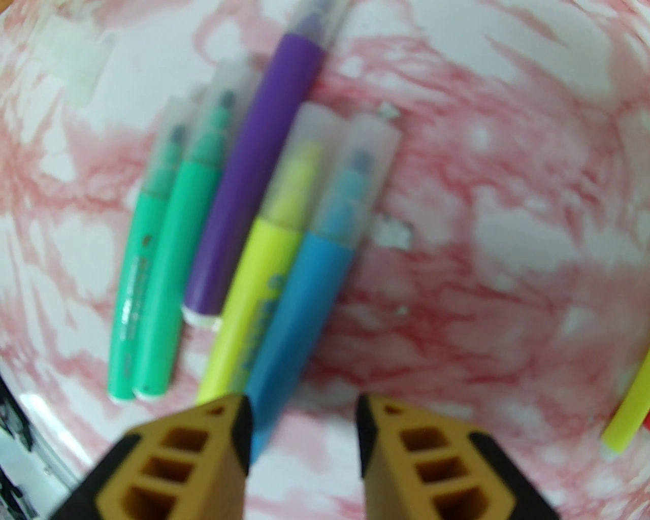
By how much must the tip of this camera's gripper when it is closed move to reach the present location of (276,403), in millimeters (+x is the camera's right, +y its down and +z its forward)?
(-11, 1, 9)

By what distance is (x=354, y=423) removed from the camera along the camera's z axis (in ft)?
0.34

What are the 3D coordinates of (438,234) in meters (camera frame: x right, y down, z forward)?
(0.039, -0.003, 0.093)

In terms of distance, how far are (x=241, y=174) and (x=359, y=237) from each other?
0.04 metres

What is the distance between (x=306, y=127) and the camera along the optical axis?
0.298 feet

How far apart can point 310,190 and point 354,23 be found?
0.06 metres

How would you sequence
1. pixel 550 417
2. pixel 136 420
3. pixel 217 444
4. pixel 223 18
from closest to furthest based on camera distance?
pixel 217 444, pixel 550 417, pixel 223 18, pixel 136 420

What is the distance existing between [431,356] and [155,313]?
9.3 centimetres

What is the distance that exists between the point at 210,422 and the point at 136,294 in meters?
0.06

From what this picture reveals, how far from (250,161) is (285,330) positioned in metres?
0.05

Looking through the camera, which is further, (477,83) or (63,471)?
(63,471)

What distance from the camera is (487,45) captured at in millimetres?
82

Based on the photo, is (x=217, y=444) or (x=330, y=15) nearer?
(x=217, y=444)

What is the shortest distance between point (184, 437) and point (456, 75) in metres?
0.13

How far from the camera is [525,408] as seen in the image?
86 millimetres

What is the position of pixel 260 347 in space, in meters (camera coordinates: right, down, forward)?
(-0.013, 0.031, 0.100)

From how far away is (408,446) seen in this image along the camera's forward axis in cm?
7.1

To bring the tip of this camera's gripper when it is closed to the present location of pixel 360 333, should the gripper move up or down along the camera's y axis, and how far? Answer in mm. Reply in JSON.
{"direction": "up", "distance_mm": 22}

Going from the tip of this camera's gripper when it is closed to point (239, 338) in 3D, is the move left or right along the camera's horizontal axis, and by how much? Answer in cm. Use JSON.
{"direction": "left", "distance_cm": 2.2}

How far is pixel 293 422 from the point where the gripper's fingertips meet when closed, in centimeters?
2.7

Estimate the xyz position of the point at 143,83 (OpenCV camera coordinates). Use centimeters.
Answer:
(-7.0, -7.1, 12.2)

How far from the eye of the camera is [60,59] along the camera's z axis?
0.480 ft

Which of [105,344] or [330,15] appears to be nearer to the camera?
[330,15]

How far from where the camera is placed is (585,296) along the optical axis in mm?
78

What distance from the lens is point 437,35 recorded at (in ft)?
0.29

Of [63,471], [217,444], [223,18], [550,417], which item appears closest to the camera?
[217,444]

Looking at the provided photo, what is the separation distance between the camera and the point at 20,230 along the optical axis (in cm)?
16.4
